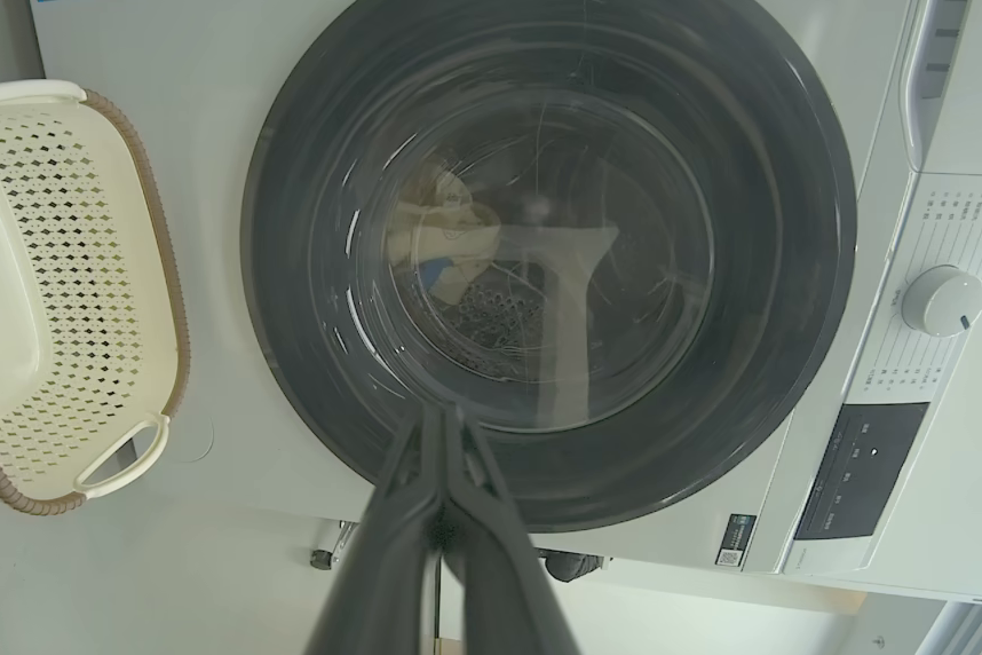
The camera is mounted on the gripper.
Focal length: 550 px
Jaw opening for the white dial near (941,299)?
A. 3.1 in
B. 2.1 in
B
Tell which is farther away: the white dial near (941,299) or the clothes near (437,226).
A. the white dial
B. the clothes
B
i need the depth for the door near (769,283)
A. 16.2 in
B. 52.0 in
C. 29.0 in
A
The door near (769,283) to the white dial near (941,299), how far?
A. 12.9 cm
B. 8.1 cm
A
